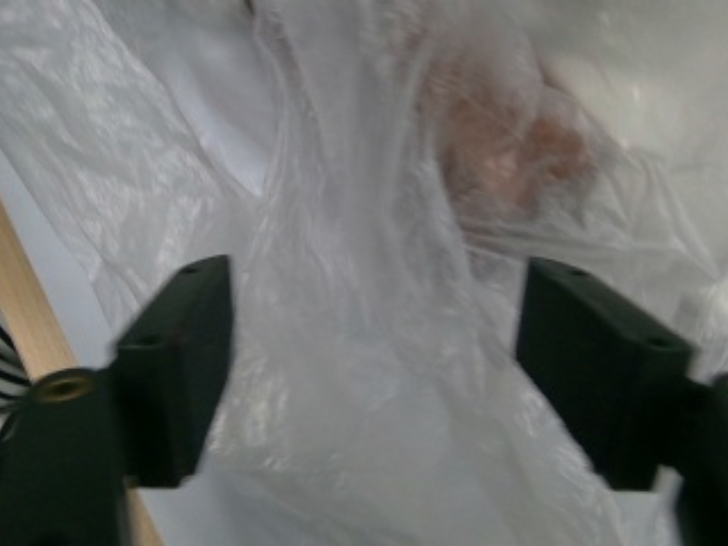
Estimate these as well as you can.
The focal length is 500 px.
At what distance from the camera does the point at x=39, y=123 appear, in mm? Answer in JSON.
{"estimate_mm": 194}
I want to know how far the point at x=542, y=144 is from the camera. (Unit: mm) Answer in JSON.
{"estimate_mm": 214}
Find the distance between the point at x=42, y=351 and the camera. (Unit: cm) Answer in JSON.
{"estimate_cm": 16.6}
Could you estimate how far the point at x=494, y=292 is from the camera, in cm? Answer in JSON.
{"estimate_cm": 18.6}
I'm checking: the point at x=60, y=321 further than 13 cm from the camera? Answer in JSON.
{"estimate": true}
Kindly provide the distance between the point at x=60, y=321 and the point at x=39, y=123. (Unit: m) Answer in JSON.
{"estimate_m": 0.088}
